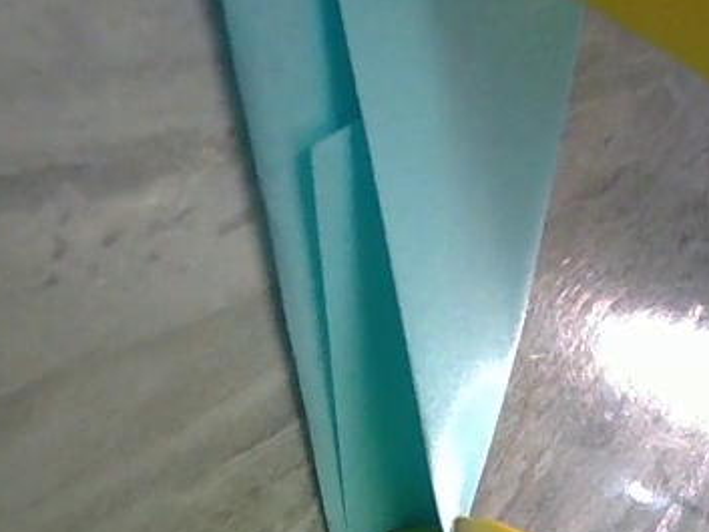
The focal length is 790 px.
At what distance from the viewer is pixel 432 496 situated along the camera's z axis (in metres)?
0.089

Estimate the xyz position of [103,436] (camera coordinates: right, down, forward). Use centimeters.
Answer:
(-1.7, 1.2, 5.6)

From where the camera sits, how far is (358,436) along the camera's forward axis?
76 millimetres

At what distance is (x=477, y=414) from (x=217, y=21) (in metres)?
0.055

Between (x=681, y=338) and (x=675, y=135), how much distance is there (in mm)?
49

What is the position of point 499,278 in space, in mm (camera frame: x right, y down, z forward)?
(16, 1, 85)

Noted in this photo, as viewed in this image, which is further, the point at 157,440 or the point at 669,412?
the point at 669,412

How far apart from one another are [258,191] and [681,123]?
0.078 meters

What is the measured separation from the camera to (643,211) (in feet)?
0.367

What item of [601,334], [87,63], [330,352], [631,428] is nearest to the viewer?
[87,63]

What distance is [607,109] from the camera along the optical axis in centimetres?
9.4

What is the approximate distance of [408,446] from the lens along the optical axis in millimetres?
83

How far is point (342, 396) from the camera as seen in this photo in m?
0.073

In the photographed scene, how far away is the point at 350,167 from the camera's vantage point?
64mm

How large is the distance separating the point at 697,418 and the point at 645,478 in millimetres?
26

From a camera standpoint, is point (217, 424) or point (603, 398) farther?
point (603, 398)

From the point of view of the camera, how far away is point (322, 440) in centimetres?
7.3

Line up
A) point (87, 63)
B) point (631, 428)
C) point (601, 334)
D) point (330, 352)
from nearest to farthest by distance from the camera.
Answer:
point (87, 63) < point (330, 352) < point (601, 334) < point (631, 428)

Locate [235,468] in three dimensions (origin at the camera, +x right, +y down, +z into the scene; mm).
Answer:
(-10, 17, 67)

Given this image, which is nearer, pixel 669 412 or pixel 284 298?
pixel 284 298

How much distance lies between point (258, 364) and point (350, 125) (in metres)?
0.020

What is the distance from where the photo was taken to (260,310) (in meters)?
0.063
